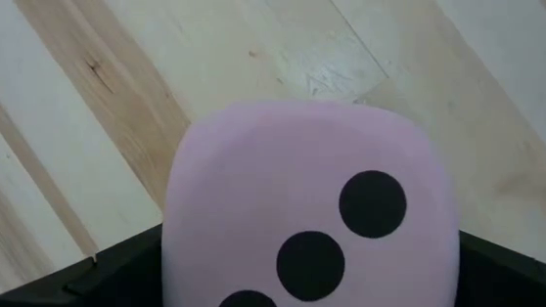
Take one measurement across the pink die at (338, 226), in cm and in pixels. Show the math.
True span: about 7.3 cm
Opposite edges: (163, 226), (457, 226)
Apparent span = 457 - 163 = 294 px
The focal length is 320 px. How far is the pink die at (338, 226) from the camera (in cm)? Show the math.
Distance = focal length * true span / apparent span = 320 * 7.3 / 294 = 7.9 cm
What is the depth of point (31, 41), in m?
0.163
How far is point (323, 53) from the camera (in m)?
0.161
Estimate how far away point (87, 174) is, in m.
0.160
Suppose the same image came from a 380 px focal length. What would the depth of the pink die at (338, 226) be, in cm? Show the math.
Distance = focal length * true span / apparent span = 380 * 7.3 / 294 = 9.4 cm
